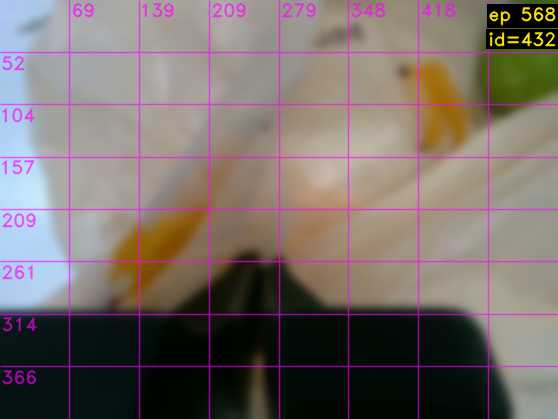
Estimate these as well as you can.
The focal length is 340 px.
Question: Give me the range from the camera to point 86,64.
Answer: The distance from the camera to point 86,64 is 168 millimetres.

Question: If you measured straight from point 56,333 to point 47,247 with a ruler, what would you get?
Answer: A straight line from point 56,333 to point 47,247 would be 143 millimetres long.

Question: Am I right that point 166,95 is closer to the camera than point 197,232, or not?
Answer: No.

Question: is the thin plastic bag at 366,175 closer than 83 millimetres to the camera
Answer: No.

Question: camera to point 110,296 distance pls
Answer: Point 110,296 appears at a camera distance of 147 millimetres.

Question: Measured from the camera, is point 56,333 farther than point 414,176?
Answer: No.

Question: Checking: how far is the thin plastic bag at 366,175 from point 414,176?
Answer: The thin plastic bag at 366,175 and point 414,176 are 31 millimetres apart.

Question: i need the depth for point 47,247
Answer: The distance from the camera to point 47,247 is 151 millimetres.

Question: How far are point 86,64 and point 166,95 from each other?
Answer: Measured in 3D, the distance from point 86,64 to point 166,95 is 40 millimetres.

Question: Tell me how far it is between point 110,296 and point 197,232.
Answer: The estimated distance from point 197,232 to point 110,296 is 46 millimetres.

